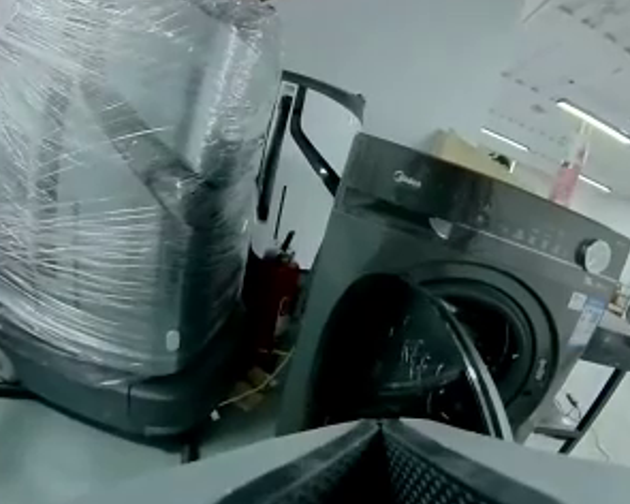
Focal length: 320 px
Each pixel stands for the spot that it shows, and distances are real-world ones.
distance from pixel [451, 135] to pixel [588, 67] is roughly 280 cm
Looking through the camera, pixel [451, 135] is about 126 cm away.
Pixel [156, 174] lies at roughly 59 cm from the camera.
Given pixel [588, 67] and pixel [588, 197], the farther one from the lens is pixel [588, 197].
